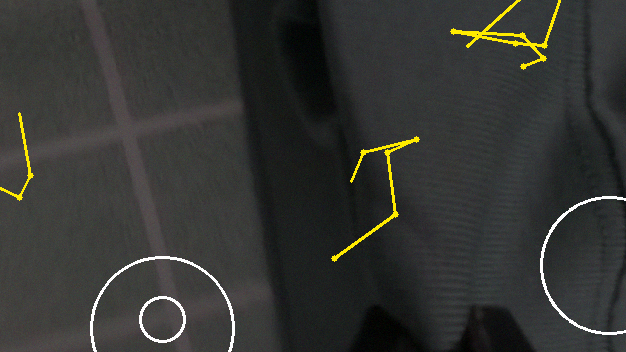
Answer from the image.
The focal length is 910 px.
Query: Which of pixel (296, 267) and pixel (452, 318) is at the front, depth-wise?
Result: pixel (452, 318)
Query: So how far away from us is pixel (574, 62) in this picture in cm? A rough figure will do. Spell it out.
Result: sixteen centimetres
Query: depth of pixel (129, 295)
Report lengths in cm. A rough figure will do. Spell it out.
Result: nineteen centimetres
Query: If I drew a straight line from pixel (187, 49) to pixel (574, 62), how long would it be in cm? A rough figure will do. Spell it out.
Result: seven centimetres
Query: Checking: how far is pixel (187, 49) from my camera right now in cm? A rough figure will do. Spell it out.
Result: eighteen centimetres
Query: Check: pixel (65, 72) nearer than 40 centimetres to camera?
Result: yes
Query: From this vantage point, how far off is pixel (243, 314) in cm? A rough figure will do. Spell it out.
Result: nineteen centimetres
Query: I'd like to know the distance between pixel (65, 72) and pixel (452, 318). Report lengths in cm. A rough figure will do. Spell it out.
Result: ten centimetres
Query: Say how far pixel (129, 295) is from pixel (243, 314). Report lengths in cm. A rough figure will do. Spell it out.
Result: two centimetres
